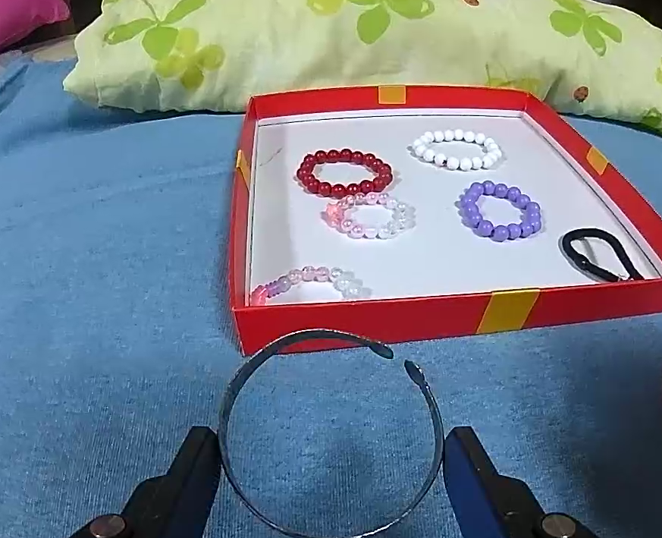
Input: Which one's further back, the red tray near <465, 316> or the blue cloth near <48, 290>? Tell me briefly.
Output: The more distant is the blue cloth.
Input: What's the depth of the point at <76, 416> in this frame? Tell me briefly.
Output: Maybe 7.3 in.
Input: distance camera the green-patterned pillow near <389, 32>
Tell me briefly.
Output: It's about 15.7 in away.
Input: Would you say the point at <265, 260> sits under 5 in away from the camera?
Output: No
Input: depth of the point at <41, 3>
Tell me briefly.
Output: Looks like 21.4 in.
Input: Camera-to-point at <319, 29> range? Tell me briefly.
Output: Roughly 15.5 in from the viewpoint.
Input: The point at <258, 464> and the point at <385, 215>: which is further from the camera? Tell me briefly.
Output: The point at <385, 215> is farther.
Input: how far is it the red tray near <465, 316> to the green-patterned pillow near <389, 32>
Tell me briefly.
Output: They're about 12.3 in apart.
